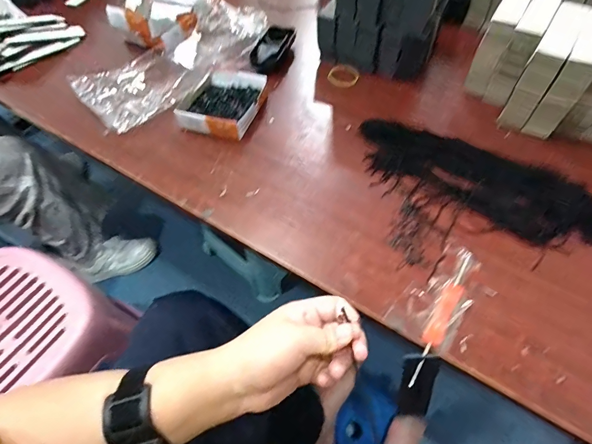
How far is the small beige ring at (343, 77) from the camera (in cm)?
56.1
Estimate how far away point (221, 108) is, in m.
0.50
